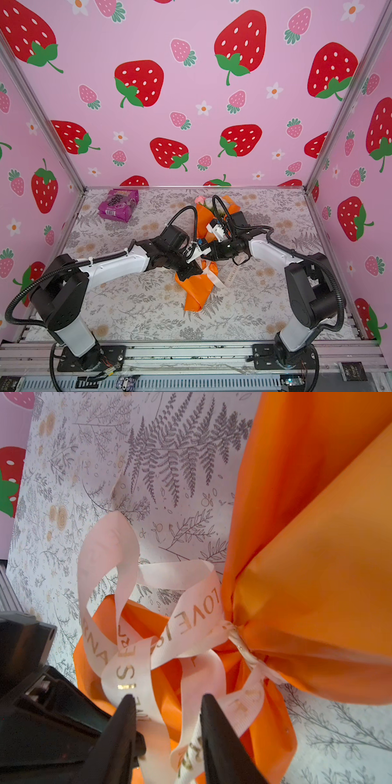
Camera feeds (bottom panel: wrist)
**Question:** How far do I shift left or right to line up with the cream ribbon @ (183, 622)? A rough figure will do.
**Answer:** right by 9 mm

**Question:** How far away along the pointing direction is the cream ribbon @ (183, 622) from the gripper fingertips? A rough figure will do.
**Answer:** 28 mm

